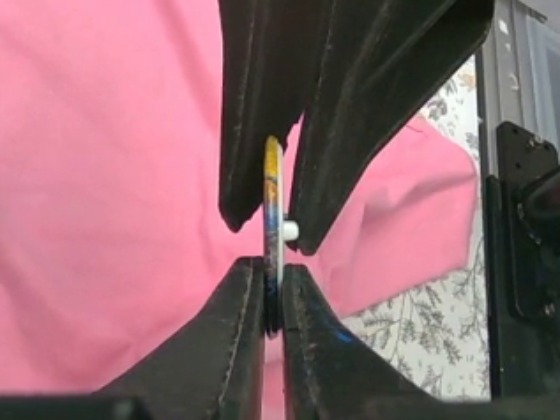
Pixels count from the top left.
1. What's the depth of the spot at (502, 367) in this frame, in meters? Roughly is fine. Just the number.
0.51
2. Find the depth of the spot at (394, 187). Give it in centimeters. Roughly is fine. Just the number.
51
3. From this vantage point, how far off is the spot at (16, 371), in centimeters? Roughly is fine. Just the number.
34
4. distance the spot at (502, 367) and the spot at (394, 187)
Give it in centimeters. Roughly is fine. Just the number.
15
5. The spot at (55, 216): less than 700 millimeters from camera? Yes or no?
yes
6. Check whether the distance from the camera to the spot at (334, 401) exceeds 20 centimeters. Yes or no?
no
